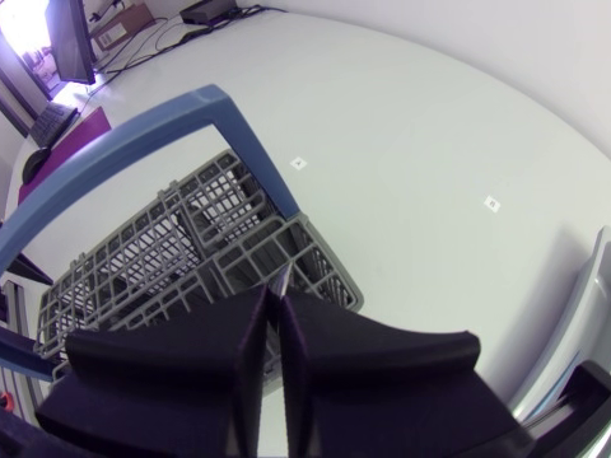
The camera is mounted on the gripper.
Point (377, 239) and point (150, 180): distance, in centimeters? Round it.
33

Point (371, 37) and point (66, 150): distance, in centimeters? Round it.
75

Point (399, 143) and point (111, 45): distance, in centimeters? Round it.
208

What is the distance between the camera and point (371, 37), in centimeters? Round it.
48

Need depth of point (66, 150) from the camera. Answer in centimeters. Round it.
52

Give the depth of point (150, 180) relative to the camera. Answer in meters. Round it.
0.38

